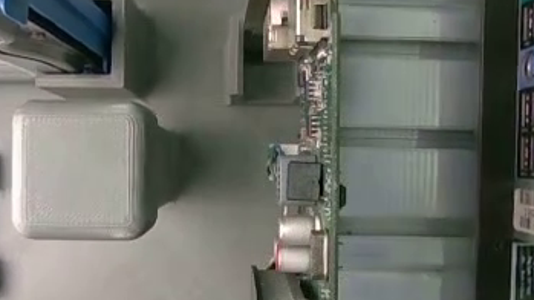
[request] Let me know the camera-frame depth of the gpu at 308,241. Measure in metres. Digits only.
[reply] 0.145
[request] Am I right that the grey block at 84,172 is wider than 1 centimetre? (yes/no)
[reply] Yes
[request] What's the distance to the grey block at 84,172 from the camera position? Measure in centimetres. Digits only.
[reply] 12.2
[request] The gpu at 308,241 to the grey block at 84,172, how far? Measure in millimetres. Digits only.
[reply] 55
